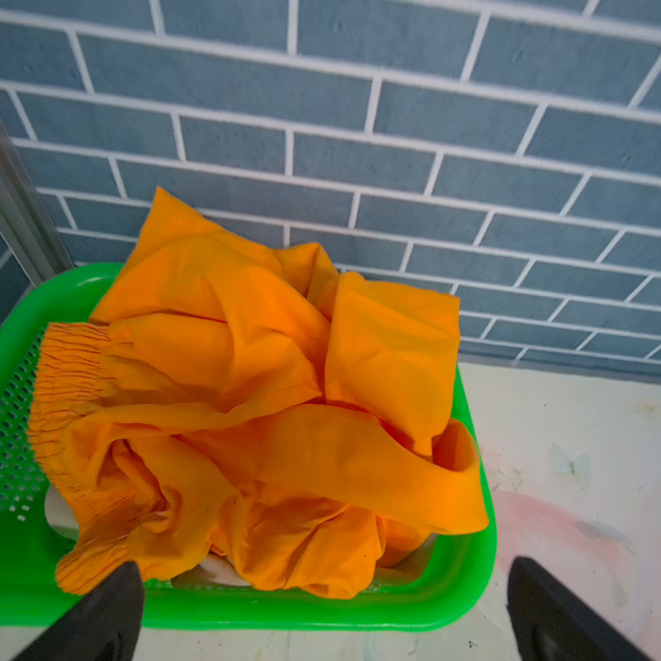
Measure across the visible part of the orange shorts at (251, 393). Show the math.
True span: about 28.0 cm
Edge pixels: (35, 390), (451, 397)
Apparent span = sqrt((451 - 35)^2 + (397 - 390)^2) = 416 px
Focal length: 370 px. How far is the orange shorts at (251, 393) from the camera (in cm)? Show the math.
Depth = focal length * true span / apparent span = 370 * 28.0 / 416 = 24.9 cm
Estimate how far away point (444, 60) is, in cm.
24.5
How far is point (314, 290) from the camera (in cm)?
33.7
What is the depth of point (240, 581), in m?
0.229
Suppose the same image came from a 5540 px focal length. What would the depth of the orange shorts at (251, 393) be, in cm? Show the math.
Depth = focal length * true span / apparent span = 5540 * 28.0 / 416 = 372.9 cm
